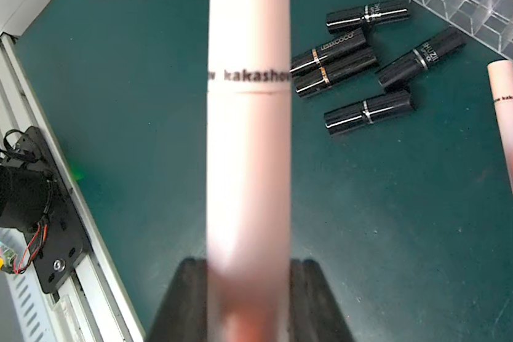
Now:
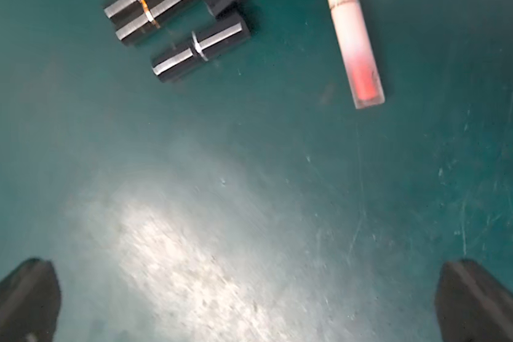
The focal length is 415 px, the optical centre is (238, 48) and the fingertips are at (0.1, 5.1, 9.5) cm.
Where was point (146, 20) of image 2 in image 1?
[321, 80]
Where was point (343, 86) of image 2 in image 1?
[501, 173]
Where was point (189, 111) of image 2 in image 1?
[349, 164]
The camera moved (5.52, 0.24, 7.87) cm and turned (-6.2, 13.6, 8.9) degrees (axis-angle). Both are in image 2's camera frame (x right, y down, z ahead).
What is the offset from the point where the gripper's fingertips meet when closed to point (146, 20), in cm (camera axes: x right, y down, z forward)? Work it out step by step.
In image 1: (321, 80)
Lens distortion: small
Without the rotation = (321, 80) rotated by (6.2, -13.6, -8.9) degrees = (222, 29)
Shift in x = 222 − 146 = 76 px
Pixels from centre = 222 − 238 = -16 px
Depth = (focal length × move right − pixels from centre × move ahead) ÷ shift = (415 × 5.52 − (-16) × 7.87) ÷ 76 = (2290.8 − (-125.92)) ÷ 76 = 2416.72 ÷ 76 = 31.8 cm
Right of the camera ≈ -7.1 cm
Down from the camera ≈ -2.0 cm
From the fingertips = (right, down, depth) − fingertips = (-7.1, -2.0, 31.8) − (0.1, 5.1, 9.5) = (-7.2, -7.1, 22.3) cm
Would the fingertips close on that exact spot? no
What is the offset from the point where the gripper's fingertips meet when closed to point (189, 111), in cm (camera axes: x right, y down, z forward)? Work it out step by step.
In image 1: (349, 164)
Lens distortion: small
Without the rotation = (349, 164) rotated by (6.2, -13.6, -8.9) degrees = (259, 104)
Shift in x = 259 − 189 = 70 px
Pixels from centre = 259 − 238 = 21 px
Depth = (focal length × move right − pixels from centre × move ahead) ÷ shift = (415 × 5.52 − 21 × 7.87) ÷ 70 = (2290.8 − 165.27) ÷ 70 = 2125.53 ÷ 70 = 30.4 cm
Right of the camera ≈ -3.6 cm
Down from the camera ≈ 4.2 cm
From the fingertips = (right, down, depth) − fingertips = (-3.6, 4.2, 30.4) − (0.1, 5.1, 9.5) = (-3.7, -0.9, 20.9) cm
Would the fingertips close on that exact spot? no
